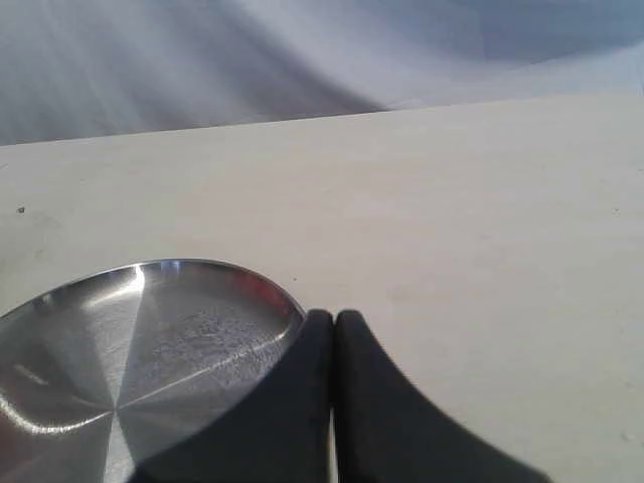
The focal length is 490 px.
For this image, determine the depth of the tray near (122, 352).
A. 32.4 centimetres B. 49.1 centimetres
A
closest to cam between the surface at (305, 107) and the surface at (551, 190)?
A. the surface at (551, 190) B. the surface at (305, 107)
A
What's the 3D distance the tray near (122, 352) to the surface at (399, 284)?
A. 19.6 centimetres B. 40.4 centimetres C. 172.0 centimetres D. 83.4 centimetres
A
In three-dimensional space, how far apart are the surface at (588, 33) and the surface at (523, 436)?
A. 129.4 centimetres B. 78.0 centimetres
B
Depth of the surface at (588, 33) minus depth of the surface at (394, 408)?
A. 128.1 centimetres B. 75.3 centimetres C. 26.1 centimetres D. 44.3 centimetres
B
